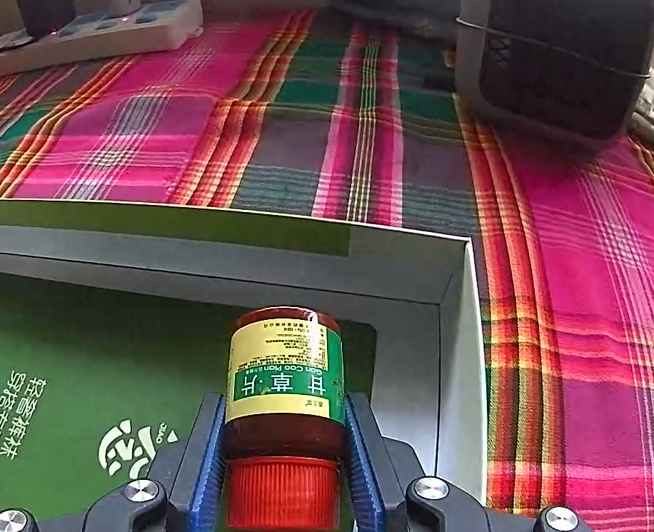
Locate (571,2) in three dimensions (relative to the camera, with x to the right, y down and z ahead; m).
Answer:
(0.130, -0.138, 0.172)

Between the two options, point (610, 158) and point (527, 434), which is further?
point (610, 158)

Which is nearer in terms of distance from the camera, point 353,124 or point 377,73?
point 353,124

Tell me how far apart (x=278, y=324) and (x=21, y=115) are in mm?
291

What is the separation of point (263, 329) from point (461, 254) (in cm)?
6.4

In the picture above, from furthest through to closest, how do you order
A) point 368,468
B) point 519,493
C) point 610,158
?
point 610,158 > point 519,493 > point 368,468

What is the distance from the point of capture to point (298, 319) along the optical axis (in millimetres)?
111

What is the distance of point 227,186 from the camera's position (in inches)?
7.86

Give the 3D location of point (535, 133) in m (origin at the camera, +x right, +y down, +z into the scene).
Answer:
(0.127, -0.081, 0.237)

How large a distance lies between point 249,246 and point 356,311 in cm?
4.2

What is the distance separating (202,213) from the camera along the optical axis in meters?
0.136

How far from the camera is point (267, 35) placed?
0.332 metres

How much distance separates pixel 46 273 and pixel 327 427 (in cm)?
13.7

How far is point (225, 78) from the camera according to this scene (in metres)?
0.275

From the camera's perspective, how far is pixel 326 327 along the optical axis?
113 millimetres

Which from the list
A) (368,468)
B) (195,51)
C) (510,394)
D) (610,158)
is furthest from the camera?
(195,51)

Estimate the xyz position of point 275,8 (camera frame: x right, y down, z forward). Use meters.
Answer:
(-0.044, -0.255, 0.379)

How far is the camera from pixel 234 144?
0.219 meters

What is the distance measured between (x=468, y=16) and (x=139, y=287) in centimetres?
21.8

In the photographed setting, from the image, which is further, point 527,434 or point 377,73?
point 377,73

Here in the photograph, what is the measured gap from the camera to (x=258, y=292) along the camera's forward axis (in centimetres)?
15.2

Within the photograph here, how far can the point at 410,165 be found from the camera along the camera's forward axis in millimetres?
215

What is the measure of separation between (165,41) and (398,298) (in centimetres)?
29.4
